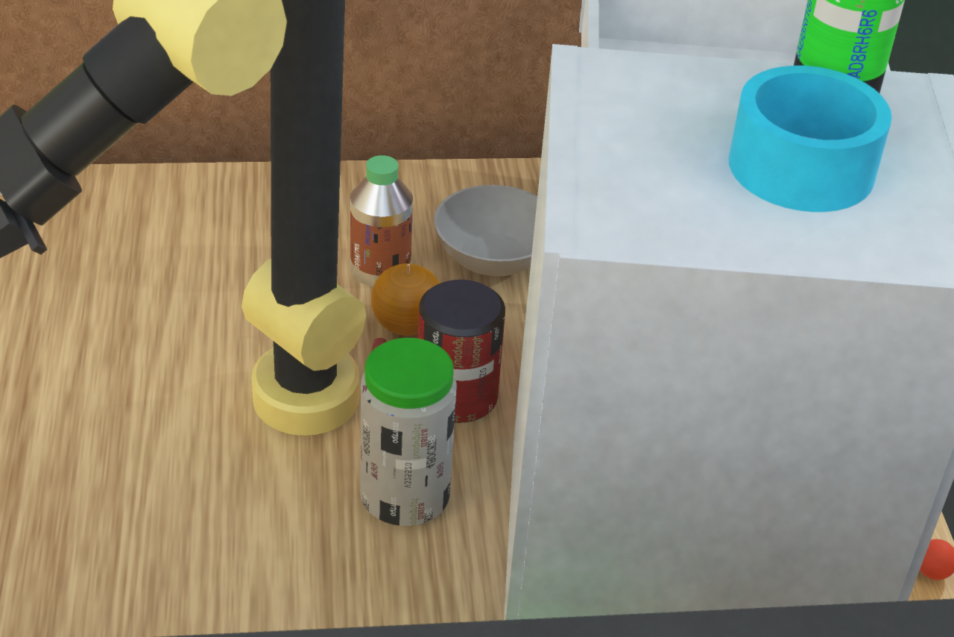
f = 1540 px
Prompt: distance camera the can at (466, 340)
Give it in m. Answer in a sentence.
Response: It's about 1.29m away.

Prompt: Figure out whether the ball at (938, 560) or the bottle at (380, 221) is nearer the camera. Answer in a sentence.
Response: I'd say the ball.

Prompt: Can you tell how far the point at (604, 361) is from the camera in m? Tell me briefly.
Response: Depth: 0.97m.

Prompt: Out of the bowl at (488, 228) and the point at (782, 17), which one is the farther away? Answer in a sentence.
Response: I think the bowl at (488, 228).

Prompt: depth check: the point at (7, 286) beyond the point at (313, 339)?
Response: Yes.

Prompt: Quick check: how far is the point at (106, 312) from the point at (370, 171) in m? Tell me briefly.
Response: Looks like 0.28m.

